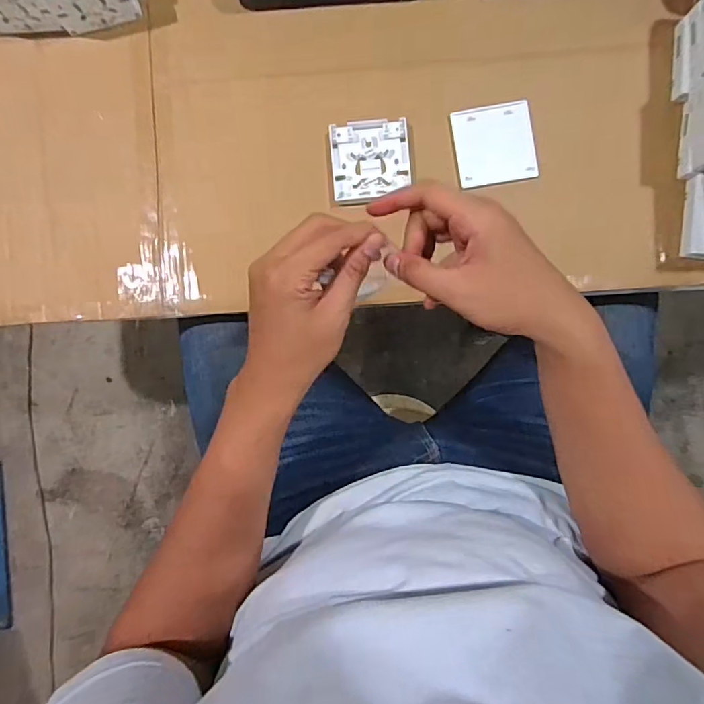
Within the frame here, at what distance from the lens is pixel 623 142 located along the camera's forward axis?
1.780 feet

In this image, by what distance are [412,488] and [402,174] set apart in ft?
1.105

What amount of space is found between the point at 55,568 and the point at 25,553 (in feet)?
0.290

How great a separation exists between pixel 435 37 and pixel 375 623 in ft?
1.878

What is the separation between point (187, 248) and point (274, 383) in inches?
11.63

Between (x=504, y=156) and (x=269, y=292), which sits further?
(x=504, y=156)

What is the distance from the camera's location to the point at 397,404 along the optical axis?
50.24 inches

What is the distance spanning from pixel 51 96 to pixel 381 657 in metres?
0.681

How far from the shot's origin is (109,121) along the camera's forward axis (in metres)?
0.572

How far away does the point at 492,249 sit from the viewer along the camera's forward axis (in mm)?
319

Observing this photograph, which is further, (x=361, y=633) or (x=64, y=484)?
(x=64, y=484)

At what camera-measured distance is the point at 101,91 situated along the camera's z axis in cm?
57.3

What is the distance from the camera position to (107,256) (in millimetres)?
564

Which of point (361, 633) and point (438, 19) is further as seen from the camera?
point (438, 19)

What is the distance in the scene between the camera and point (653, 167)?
1.761 ft

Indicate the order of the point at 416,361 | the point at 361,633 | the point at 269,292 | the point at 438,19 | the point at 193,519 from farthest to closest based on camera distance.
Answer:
the point at 416,361 → the point at 438,19 → the point at 193,519 → the point at 269,292 → the point at 361,633

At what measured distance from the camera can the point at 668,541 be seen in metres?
0.354

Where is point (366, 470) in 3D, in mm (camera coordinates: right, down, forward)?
(14, 117, 481)

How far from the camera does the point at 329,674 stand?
261 millimetres

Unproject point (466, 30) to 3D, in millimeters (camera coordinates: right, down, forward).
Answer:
(128, -359, 542)

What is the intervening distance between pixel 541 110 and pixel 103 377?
1.180 metres

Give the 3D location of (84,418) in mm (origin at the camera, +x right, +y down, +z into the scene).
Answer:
(-707, 175, 1286)

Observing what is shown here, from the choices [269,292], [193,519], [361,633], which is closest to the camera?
[361,633]
